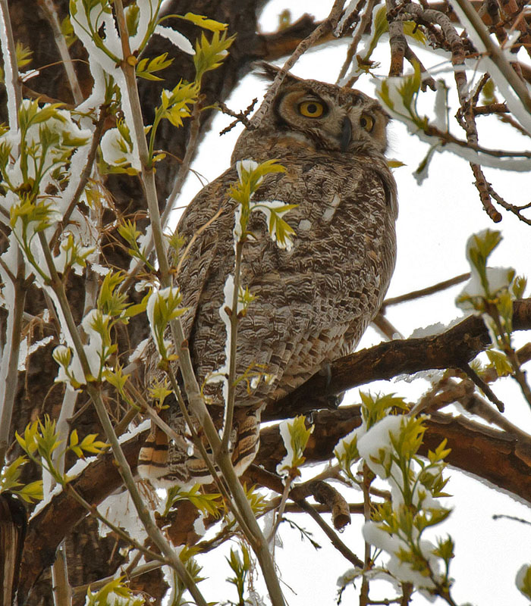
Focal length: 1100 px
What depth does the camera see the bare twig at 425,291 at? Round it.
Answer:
138 cm
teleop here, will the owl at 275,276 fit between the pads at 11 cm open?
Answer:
no
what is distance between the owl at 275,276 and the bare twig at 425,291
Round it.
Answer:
29 cm
